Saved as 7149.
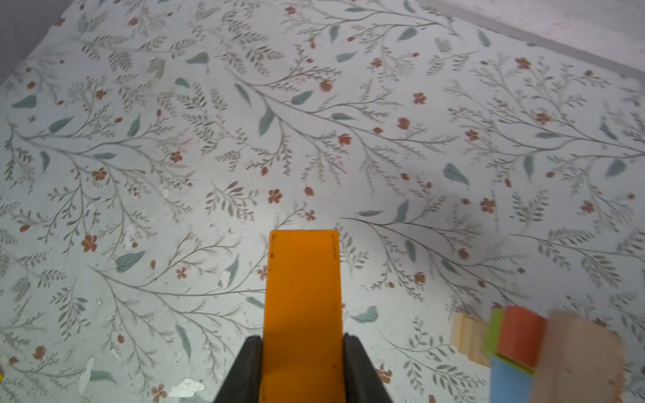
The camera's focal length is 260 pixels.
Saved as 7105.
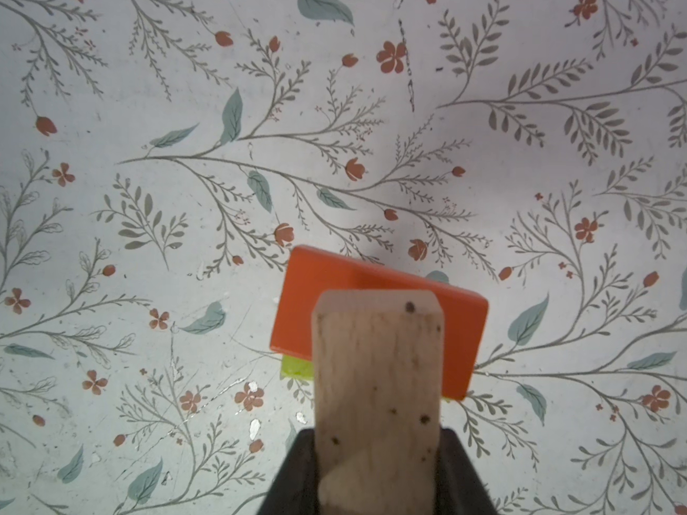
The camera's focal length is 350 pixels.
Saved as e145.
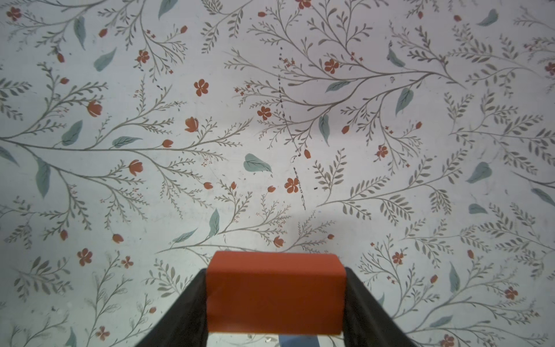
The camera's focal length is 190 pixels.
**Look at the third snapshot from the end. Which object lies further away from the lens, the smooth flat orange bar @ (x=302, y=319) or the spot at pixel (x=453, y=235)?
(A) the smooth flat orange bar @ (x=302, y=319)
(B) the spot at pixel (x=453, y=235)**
B

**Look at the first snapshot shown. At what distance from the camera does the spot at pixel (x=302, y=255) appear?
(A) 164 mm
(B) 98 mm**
B

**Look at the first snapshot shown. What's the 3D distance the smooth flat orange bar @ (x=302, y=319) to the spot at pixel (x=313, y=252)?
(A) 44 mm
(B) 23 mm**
B

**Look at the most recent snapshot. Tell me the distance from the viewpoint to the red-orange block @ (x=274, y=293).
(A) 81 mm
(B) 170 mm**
A

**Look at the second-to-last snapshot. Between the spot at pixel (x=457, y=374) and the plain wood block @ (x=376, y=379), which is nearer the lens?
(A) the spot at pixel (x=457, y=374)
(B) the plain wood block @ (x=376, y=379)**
B

